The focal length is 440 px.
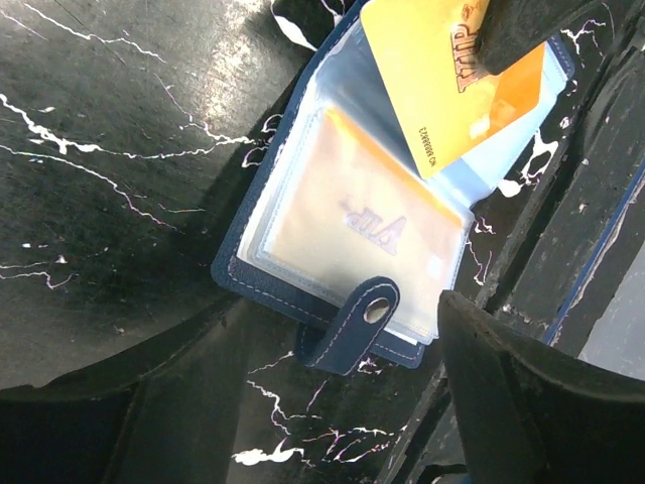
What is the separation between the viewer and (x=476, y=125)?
150 mm

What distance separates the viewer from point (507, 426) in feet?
0.27

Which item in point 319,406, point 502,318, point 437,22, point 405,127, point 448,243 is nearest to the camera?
point 437,22

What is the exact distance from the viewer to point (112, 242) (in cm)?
13.5

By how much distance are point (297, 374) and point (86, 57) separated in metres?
0.14

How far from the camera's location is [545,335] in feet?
0.94

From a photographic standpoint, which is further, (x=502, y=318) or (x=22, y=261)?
(x=502, y=318)

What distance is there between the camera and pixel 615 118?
244 mm

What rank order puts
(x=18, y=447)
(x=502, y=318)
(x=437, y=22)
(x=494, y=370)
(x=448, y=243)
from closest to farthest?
(x=18, y=447)
(x=494, y=370)
(x=437, y=22)
(x=448, y=243)
(x=502, y=318)

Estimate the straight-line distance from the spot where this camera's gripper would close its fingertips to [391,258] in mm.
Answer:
24

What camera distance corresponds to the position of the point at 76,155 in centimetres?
12.3

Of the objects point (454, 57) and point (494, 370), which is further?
point (454, 57)

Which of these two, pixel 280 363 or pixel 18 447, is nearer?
pixel 18 447

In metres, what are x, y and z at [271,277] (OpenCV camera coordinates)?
(-0.015, 0.011, 0.132)

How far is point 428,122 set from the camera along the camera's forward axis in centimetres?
13.8

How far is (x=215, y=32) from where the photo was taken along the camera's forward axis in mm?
128

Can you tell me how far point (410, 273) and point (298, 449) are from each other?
105 millimetres

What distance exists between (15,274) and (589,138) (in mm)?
272

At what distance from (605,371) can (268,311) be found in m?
0.12

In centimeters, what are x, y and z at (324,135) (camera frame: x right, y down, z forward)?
(0.1, -3.4, 13.9)

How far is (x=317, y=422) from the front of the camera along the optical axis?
8.07 inches

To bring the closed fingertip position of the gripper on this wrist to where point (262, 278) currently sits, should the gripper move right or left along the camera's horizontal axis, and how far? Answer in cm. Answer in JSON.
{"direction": "left", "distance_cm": 2.5}

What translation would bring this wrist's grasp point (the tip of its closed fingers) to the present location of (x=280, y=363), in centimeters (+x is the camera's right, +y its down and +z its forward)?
(-2.5, 3.1, 3.3)

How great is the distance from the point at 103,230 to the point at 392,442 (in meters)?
0.19

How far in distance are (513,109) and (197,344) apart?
133 millimetres

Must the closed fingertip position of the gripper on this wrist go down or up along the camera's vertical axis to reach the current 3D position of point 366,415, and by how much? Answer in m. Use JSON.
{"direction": "down", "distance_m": 0.070}

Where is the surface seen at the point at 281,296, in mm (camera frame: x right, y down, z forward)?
(-12, 17, 135)
